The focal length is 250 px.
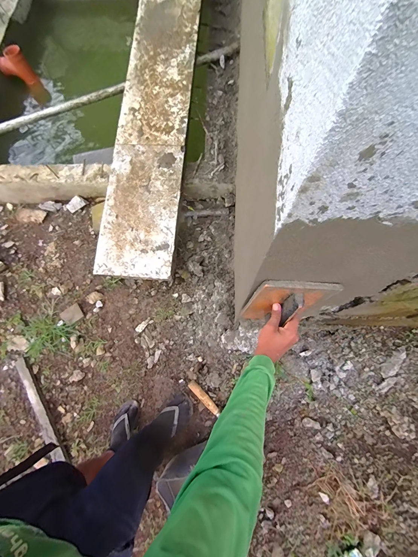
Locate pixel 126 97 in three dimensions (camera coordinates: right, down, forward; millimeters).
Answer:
(-492, -1077, 1477)

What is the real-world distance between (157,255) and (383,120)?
1194mm

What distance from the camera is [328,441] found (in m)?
1.048

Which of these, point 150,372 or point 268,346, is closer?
point 268,346

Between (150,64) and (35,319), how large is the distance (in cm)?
166.5

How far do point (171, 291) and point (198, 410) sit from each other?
58.5 centimetres

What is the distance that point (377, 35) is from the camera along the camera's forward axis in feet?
0.341

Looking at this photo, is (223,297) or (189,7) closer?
(223,297)

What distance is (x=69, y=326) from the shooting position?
1.347m

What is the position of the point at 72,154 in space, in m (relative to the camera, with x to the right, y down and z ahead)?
(-0.997, -0.906, 1.813)

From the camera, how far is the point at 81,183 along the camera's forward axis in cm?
148.0

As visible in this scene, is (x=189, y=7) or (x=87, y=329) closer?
(x=87, y=329)

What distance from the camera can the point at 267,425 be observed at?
3.556ft

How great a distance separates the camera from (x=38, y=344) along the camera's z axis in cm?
134.3

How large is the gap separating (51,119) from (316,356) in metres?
2.277

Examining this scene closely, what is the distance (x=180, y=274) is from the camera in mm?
1391

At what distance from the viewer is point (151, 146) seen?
141.0 cm

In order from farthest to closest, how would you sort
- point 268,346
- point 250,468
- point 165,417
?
1. point 165,417
2. point 268,346
3. point 250,468

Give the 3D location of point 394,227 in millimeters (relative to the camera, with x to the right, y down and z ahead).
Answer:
(191, -53, 257)

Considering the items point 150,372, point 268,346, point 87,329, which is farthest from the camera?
point 87,329

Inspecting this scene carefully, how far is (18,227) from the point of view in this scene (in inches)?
64.22

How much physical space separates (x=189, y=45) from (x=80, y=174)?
103.8 centimetres

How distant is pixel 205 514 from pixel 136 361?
3.415 feet
